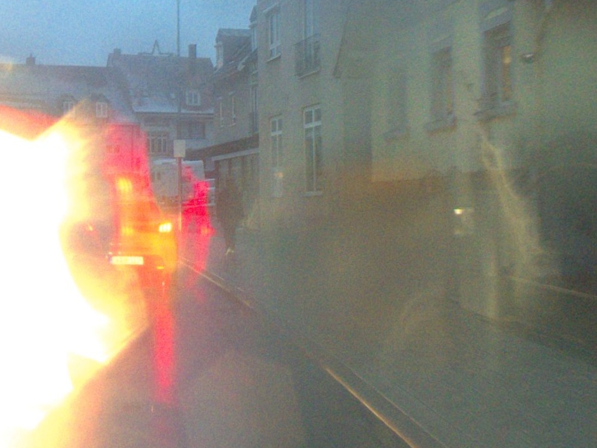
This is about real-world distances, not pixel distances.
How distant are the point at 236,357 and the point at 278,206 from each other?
78.6 ft

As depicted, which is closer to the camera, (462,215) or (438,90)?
(462,215)

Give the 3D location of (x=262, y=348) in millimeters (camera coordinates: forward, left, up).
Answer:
(10197, 354, -1148)

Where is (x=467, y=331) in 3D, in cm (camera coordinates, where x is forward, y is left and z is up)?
(1088, -169, -103)

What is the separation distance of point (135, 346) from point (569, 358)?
8000 millimetres

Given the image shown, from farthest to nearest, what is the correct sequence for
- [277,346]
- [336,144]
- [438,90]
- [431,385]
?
[336,144] > [438,90] > [277,346] > [431,385]

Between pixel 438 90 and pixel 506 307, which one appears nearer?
pixel 506 307

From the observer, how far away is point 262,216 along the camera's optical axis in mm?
37822

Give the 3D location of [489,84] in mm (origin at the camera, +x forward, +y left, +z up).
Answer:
(16273, -2898, 2031)

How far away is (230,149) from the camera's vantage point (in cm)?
5269

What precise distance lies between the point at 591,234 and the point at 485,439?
25.9 feet

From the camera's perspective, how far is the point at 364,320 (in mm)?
11892

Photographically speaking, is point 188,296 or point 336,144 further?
point 336,144

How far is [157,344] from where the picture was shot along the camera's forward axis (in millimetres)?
15691

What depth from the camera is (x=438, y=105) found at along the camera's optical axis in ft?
60.6

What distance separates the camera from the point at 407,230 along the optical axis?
1789cm

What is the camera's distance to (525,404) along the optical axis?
7.43 meters

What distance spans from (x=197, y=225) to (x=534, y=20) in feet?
18.4

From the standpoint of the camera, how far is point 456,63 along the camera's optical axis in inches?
684

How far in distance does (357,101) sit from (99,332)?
1438cm

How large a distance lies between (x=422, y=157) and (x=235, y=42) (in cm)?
3832

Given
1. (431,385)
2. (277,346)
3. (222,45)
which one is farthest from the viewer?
(222,45)

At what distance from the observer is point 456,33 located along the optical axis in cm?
1741
